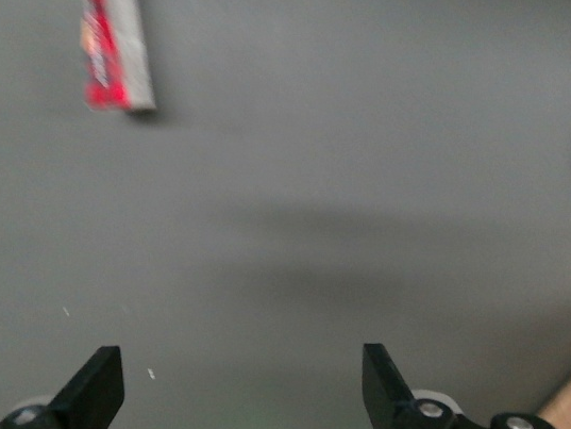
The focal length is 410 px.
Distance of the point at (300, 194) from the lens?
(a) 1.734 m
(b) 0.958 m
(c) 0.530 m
c
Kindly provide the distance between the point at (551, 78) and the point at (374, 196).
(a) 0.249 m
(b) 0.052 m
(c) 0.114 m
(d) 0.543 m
a
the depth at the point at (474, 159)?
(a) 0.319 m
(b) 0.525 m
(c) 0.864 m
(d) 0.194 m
b
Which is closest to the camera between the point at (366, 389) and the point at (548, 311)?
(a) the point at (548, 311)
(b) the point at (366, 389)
b
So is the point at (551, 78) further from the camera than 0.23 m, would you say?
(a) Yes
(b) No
a
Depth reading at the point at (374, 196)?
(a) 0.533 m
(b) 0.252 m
a
